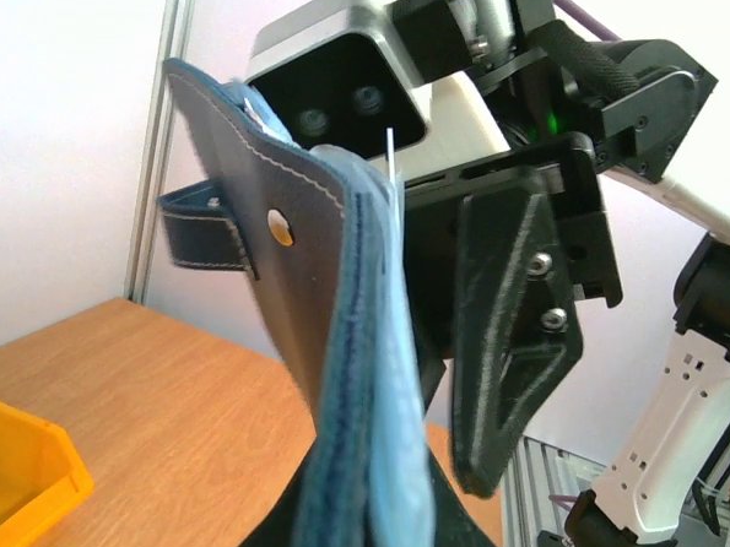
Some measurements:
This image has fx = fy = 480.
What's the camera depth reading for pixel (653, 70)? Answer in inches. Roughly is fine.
9
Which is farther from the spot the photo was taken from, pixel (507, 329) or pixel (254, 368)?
pixel (254, 368)
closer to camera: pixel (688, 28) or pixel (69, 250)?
pixel (688, 28)
